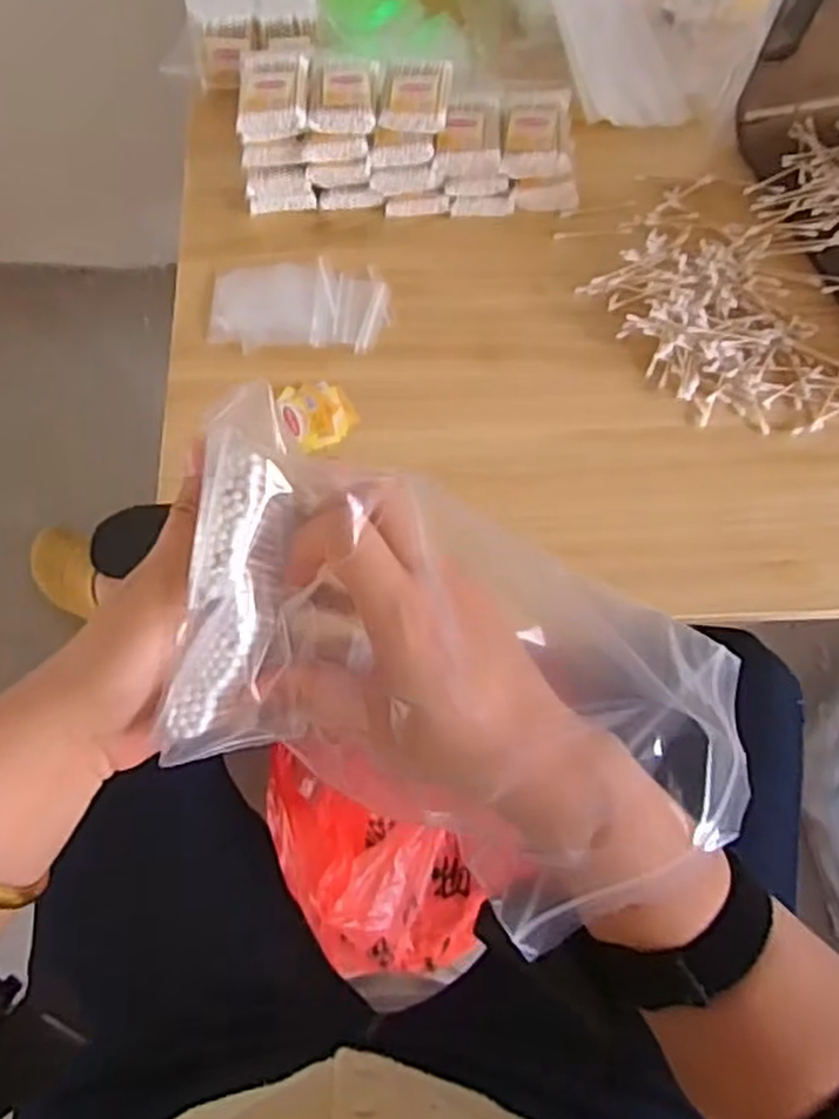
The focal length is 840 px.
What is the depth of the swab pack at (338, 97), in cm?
71.4
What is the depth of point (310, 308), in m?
0.720
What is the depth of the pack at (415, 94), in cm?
71.9
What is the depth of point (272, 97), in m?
0.706
